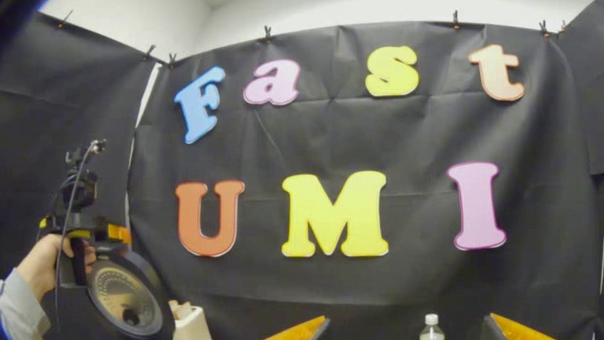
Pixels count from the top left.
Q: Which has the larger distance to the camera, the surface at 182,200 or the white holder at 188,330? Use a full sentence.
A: In terms of distance to the camera, between the surface at 182,200 and the white holder at 188,330 the larger belongs to the surface at 182,200.
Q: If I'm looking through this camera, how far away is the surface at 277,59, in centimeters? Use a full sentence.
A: The surface at 277,59 lies at roughly 112.8 cm from the camera.
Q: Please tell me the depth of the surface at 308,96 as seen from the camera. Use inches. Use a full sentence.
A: The camera sees the surface at 308,96 at a depth of 41.0 in.
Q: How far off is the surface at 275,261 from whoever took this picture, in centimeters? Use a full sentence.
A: Seen from the camera, the surface at 275,261 lies at a depth of 92.7 cm.
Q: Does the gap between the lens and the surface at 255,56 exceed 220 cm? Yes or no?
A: No
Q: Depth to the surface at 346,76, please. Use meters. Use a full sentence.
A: From the lens, the surface at 346,76 is about 1.011 m away.
